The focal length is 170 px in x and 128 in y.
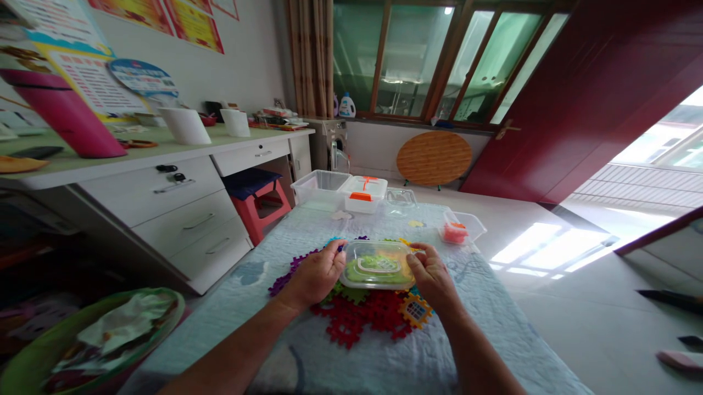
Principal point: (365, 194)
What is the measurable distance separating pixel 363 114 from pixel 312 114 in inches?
22.37

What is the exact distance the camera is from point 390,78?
1.735 metres

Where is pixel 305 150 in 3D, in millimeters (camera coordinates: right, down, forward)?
(-452, -438, 1279)

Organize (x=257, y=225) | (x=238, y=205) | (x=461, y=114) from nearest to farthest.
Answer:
(x=238, y=205)
(x=257, y=225)
(x=461, y=114)

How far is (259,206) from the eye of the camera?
1344 mm

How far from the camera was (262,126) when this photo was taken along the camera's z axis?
1063 mm

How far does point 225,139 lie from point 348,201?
2.021 feet

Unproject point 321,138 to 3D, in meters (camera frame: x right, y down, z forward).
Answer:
(-0.363, -0.614, 1.404)

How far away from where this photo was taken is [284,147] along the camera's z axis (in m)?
1.016

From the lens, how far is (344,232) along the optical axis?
51.0cm

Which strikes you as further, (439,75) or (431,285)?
(439,75)

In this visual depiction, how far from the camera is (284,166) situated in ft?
3.731

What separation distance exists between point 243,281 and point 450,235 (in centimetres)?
53.0

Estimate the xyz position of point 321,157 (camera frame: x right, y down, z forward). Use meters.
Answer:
(-0.399, -0.443, 1.536)

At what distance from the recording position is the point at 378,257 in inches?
13.86

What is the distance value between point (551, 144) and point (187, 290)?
3.017m

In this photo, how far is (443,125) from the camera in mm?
1827

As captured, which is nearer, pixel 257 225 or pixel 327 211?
pixel 327 211

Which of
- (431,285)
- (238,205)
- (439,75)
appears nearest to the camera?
(431,285)

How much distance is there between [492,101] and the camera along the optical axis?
1798 millimetres

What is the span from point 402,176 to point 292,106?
5.397ft

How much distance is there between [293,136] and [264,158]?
32.4 cm
